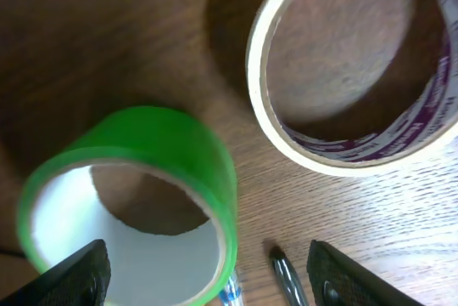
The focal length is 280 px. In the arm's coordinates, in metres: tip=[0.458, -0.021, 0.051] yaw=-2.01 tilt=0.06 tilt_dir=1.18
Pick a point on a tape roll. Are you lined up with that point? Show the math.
Tape roll: pixel (172, 270)
Spot straight below the gripper: (211, 233)
Error right in the image ≈ -0.022 m
Error up in the image ≈ -0.045 m
Image right, in the arm's axes = (cos(yaw), sin(yaw)) = (cos(-2.01), sin(-2.01)) = (-0.425, -0.905)
Image up, in the arm's axes = (-sin(yaw), cos(yaw)) = (0.905, -0.425)
Move = error right × image right + error up × image up = -0.022 × (-0.425, -0.905) + (-0.045) × (0.905, -0.425) = (-0.031, 0.039) m
New position = tip + move = (0.458, -0.021) + (-0.031, 0.039) = (0.427, 0.018) m
Length of the move = √((-0.031)² + 0.039²) = 0.050 m
Lined up (within 0.02 m)? 0.050 ≥ 0.02, so no
